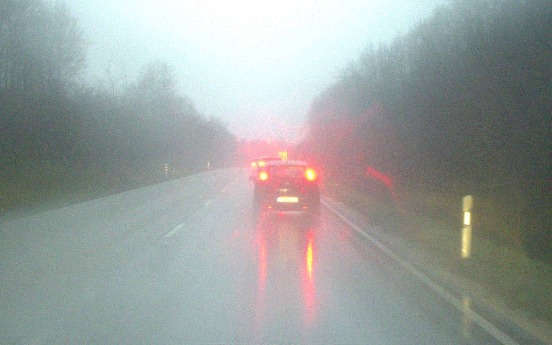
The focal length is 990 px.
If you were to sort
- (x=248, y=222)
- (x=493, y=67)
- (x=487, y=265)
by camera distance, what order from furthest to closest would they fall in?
(x=493, y=67), (x=248, y=222), (x=487, y=265)

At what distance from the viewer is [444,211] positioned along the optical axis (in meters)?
14.5

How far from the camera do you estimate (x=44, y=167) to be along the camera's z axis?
43585 mm

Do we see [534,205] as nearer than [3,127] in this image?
Yes

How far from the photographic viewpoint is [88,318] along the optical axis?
30.0 feet

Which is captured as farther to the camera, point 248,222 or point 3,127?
point 3,127

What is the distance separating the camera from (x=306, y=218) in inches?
924

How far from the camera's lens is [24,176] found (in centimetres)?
3931

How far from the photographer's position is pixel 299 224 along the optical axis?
2350cm

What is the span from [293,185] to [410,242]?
5848mm

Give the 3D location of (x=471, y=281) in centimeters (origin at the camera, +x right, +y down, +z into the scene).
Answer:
(250, 142, 1250)

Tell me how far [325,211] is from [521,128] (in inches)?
237

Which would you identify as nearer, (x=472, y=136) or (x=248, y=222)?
(x=248, y=222)

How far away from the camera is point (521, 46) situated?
28.6m

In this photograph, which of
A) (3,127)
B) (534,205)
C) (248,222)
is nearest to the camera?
(248,222)

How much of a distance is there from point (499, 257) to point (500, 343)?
262 inches

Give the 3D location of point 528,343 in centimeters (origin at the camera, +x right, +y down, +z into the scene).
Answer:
(220, 150, 852)

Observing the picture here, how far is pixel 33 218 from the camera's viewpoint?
76.8 feet

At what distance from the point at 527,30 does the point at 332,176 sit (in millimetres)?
8877

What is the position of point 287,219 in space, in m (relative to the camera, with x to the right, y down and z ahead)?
(0.31, 1.20, 23.48)

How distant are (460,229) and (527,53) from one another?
15.3m

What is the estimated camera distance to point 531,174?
79.7 feet

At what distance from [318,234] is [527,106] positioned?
992 cm
